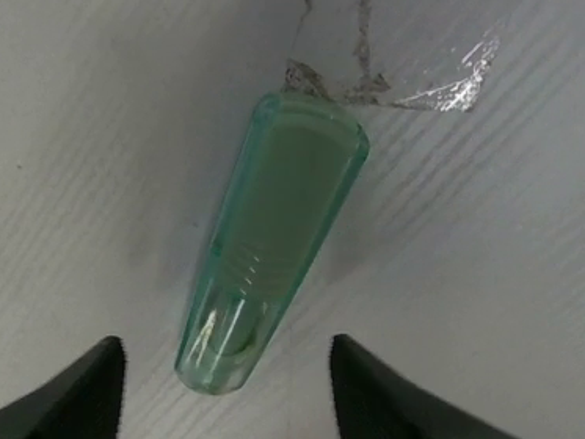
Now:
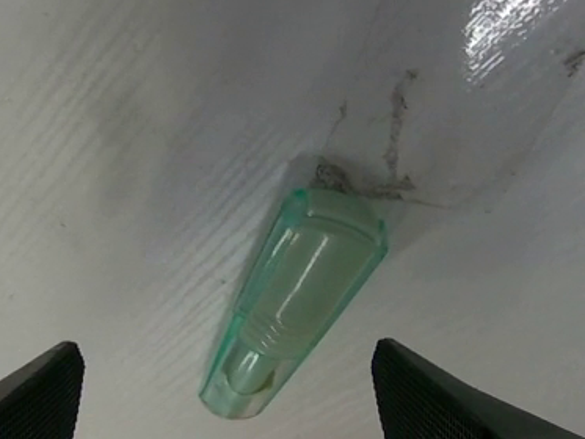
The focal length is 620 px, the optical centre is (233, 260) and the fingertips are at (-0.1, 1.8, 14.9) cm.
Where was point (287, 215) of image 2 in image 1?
[258, 118]
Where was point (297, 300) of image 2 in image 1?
[276, 222]
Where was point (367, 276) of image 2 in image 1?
[348, 189]
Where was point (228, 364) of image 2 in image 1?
[205, 320]
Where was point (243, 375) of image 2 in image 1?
[225, 333]
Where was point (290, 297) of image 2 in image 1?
[269, 218]
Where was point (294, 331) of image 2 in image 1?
[275, 262]
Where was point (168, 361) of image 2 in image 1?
[143, 333]
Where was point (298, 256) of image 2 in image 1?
[272, 166]
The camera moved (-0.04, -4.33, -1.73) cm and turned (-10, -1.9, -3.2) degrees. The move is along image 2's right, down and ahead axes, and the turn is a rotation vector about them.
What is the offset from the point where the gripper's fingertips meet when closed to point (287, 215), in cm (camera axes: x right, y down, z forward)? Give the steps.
Same point in image 1: (258, 118)
Lens distortion: small
Corrected for the turn = (258, 118) rotated by (10, 1.9, 3.2) degrees = (292, 0)
Parallax in y = 0 - 215 = -215 px
Pixels from centre = 0 - 260 = -260 px
Depth = (focal length * move down - pixels from centre * move ahead) / parallax = (620 * (-4.33) - (-260) * (-1.73)) / (-215) = (-2684.6 - 449.8) / (-215) = -3134.4 / (-215) = 14.6 cm
Right of the camera = (x - centre x) * depth / focal length = (287 - 233) * 14.6 / 620 = 1.3 cm
Down from the camera = (y - centre y) * depth / focal length = (215 - 260) * 14.6 / 620 = -1.1 cm
From the fingertips = (right, down, depth) - fingertips = (1.3, -1.1, 14.6) - (-0.1, 1.8, 14.9) = (1.4, -2.9, -0.3) cm
If I closed now, would that point be between the fingertips? no
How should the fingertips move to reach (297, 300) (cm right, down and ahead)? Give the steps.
Same point in image 1: (276, 222)
Lens distortion: small
Corrected for the turn = (276, 222) rotated by (10, 1.9, 3.2) degrees = (303, 114)
Parallax in y = 114 - 300 = -186 px
Pixels from centre = 114 - 260 = -146 px
Depth = (focal length * move down - pixels from centre * move ahead) / parallax = (620 * (-4.33) - (-146) * (-1.73)) / (-186) = (-2684.6 - 252.58) / (-186) = -2937.18 / (-186) = 15.8 cm
Right of the camera = (x - centre x) * depth / focal length = (297 - 233) * 15.8 / 620 = 1.6 cm
Down from the camera = (y - centre y) * depth / focal length = (300 - 260) * 15.8 / 620 = 1.0 cm
From the fingertips = (right, down, depth) - fingertips = (1.6, 1.0, 15.8) - (-0.1, 1.8, 14.9) = (1.7, -0.8, 0.9) cm
If I closed now, would that point be between the fingertips? maybe
